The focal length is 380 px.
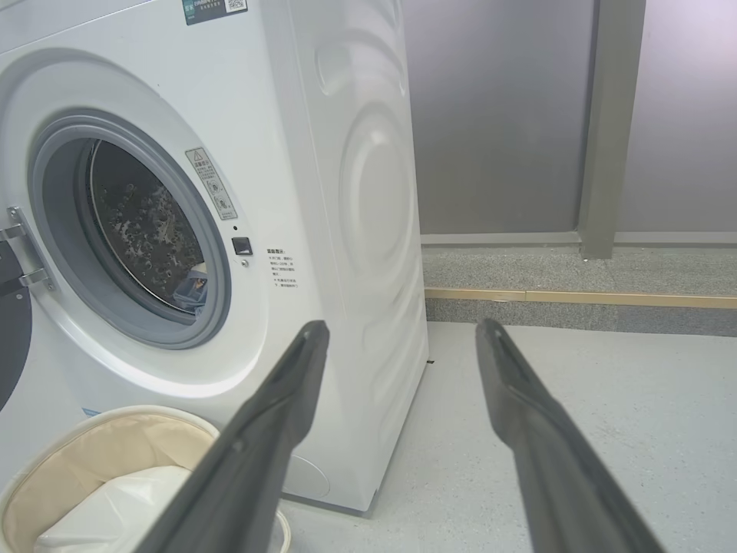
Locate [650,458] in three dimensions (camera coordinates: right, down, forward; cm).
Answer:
(50.2, 32.5, 62.0)

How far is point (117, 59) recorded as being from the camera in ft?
1.297

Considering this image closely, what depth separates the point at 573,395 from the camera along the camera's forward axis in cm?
78.0

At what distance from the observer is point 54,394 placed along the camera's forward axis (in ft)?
2.345

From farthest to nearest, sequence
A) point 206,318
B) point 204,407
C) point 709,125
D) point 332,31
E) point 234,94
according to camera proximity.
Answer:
1. point 709,125
2. point 204,407
3. point 206,318
4. point 332,31
5. point 234,94

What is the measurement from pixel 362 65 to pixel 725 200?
1.151m

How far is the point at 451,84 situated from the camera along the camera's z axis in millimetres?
1084

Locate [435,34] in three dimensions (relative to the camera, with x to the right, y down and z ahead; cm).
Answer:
(18.9, -68.4, 104.1)

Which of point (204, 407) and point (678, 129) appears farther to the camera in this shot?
point (678, 129)

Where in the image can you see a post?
(609,124)

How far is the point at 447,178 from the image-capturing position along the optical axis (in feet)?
3.961

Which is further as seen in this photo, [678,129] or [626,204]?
[626,204]

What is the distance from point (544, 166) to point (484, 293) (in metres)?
0.444

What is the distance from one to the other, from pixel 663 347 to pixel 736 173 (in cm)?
56.6

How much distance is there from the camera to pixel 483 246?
1.269 meters

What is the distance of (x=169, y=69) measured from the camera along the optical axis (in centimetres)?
37.9

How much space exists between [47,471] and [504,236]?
1202 mm

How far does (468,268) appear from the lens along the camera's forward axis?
3.794ft
